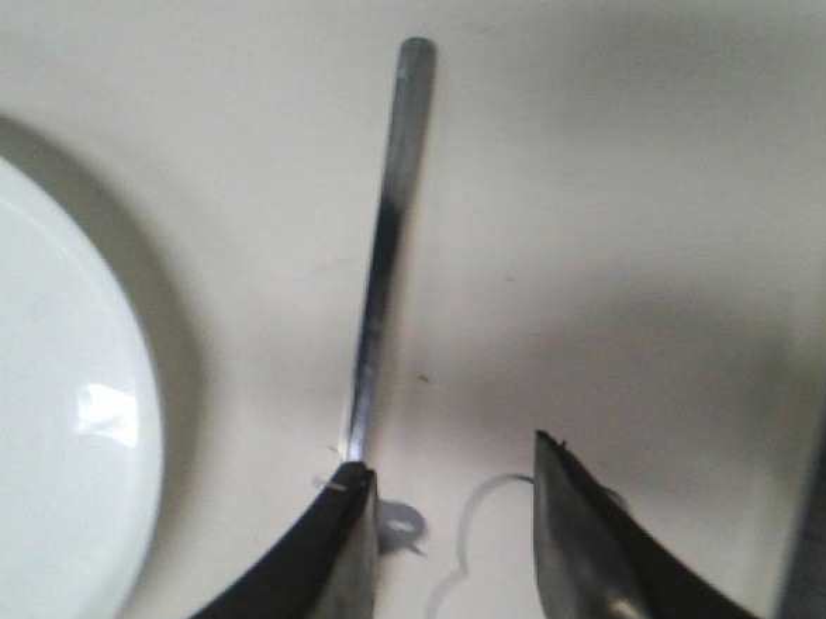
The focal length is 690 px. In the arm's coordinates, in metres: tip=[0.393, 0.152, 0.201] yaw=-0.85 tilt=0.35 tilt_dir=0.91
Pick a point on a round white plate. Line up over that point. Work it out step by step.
Round white plate: pixel (79, 411)
Where the gripper would land: (480, 430)
Error right in the image ~ -0.108 m
Error up in the image ~ 0.009 m
Image right, in the arm's axes = (cos(yaw), sin(yaw)) = (cos(-0.85), sin(-0.85)) = (0.660, -0.751)
Image up, in the arm's axes = (-sin(yaw), cos(yaw)) = (0.751, 0.660)
Move = error right * image right + error up * image up = -0.108 * (0.660, -0.751) + 0.009 * (0.751, 0.660) = (-0.065, 0.087) m
Goal = tip + move = (0.393, 0.152) + (-0.065, 0.087) = (0.328, 0.239) m
Distance to move = sqrt((-0.065)**2 + 0.087**2) = 0.109 m
Lined up before moving (within 0.02 m)? 0.109 >= 0.02, so no
